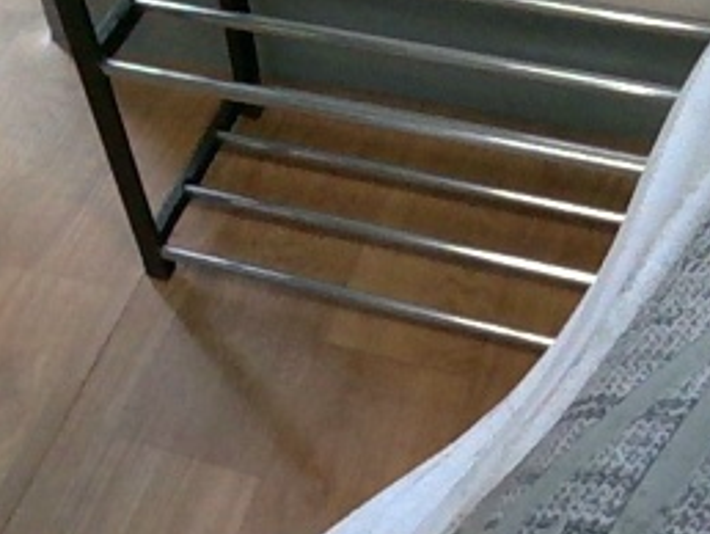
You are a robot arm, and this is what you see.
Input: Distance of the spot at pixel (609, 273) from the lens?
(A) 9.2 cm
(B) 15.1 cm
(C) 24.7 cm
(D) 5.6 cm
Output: B
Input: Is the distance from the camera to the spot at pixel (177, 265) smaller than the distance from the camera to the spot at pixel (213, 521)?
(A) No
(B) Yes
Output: A
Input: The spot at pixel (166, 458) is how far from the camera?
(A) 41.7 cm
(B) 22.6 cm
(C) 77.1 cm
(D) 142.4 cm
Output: C
